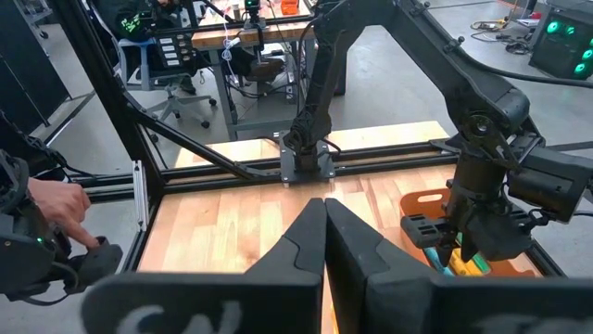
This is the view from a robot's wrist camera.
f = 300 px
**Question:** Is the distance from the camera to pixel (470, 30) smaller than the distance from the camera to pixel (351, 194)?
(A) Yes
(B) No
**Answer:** B

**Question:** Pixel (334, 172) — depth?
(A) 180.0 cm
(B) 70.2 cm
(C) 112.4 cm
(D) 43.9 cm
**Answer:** B

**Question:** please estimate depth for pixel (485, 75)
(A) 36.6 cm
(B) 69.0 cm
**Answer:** A

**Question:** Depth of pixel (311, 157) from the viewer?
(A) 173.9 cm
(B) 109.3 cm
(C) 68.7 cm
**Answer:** C

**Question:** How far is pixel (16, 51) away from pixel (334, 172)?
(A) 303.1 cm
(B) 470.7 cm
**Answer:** A

